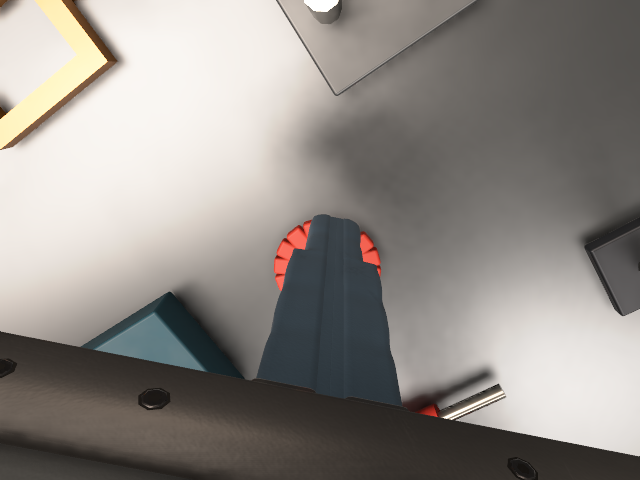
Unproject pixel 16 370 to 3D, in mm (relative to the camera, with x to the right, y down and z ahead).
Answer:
(-46, 20, 69)

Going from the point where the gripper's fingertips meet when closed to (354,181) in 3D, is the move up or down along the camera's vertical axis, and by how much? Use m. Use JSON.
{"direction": "up", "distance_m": 0.037}

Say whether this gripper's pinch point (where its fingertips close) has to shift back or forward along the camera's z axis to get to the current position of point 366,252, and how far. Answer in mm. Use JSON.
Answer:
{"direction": "forward", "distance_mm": 80}

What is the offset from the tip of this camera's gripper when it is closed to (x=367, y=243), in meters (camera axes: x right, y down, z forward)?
(0.025, 0.002, 0.076)

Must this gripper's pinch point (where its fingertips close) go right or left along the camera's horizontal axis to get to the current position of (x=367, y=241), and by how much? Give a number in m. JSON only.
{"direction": "right", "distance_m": 0.025}

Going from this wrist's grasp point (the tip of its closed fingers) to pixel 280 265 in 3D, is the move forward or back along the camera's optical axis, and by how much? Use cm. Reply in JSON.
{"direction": "forward", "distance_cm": 8.5}

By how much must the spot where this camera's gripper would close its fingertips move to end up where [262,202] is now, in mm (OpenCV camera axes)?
(-42, -24, 78)

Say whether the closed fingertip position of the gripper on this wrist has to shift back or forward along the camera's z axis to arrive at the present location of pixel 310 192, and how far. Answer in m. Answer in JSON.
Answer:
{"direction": "forward", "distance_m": 0.074}

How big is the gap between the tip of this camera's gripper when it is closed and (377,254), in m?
0.086

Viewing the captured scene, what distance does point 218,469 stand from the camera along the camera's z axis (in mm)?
60

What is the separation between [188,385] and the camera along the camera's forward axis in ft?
0.240

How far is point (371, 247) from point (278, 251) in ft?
0.195

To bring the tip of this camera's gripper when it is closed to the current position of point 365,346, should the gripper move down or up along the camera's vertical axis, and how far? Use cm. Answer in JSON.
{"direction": "down", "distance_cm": 2.6}

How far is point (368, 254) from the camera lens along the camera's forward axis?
287 mm

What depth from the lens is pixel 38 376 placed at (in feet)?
0.225

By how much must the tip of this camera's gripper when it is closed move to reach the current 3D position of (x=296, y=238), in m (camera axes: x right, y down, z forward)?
(-0.020, -0.001, 0.077)

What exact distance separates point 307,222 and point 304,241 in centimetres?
1.2

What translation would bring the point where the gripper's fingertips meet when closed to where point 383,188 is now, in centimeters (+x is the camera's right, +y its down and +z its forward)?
(3.4, -3.2, 7.1)

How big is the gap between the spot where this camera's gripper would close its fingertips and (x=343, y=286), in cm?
6.8
